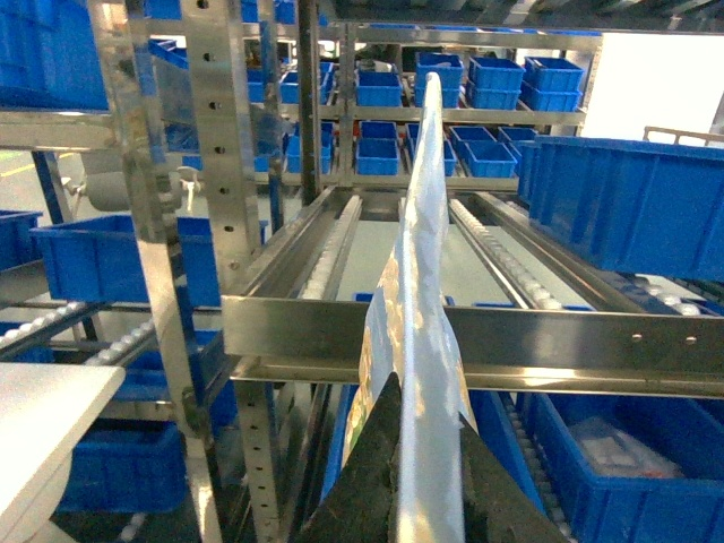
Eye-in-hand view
<question>Distance of the spot at <688, 19> from the lens?</question>
<answer>112.4 cm</answer>
<question>Does the spot at <118, 350> appear deeper in the image than the spot at <132, 44>?</question>
<answer>yes</answer>
<question>Which one is closer up, the spot at <336, 209> or the spot at <644, 494>?</question>
<answer>the spot at <644, 494></answer>
<question>what is distance of the spot at <20, 264> to the camera</question>
<answer>126.3 cm</answer>
<question>Find the depth of the spot at <580, 188>.</question>
<answer>70.5 cm</answer>
